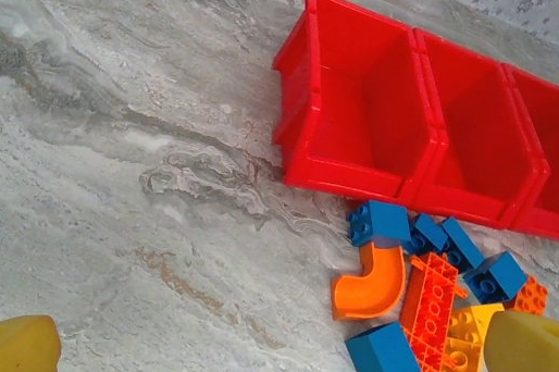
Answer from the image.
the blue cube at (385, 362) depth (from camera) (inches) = 12
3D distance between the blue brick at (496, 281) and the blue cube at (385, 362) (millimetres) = 152
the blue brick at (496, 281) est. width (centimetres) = 5
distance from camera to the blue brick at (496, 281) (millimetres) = 379
